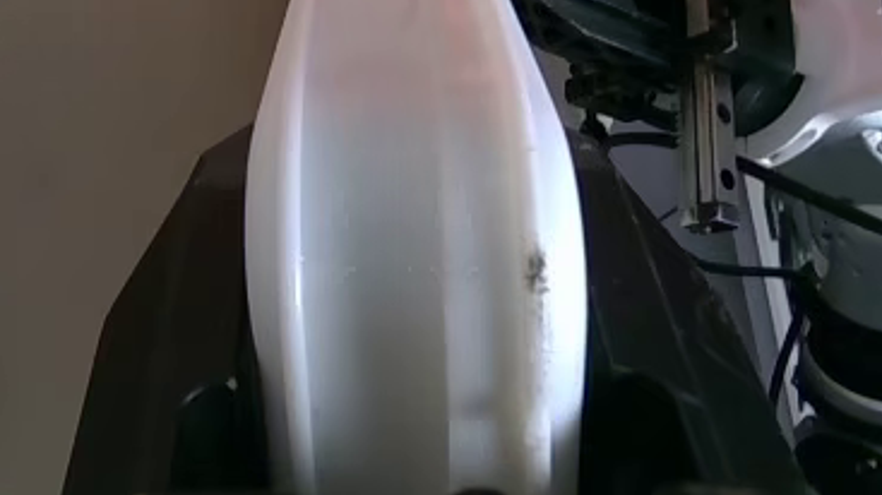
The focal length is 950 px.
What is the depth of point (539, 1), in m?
0.285
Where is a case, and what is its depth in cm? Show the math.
Location: (419, 138)
Edges: (245, 187), (573, 161)
Apparent size = sqrt((573 - 245)^2 + (187 - 161)^2) = 329 px
Physical size ≈ 2.9 cm
Depth = focal length * physical size / apparent size = 950 * 2.9 / 329 = 8.4 cm
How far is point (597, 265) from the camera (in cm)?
8.5
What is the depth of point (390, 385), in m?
0.078
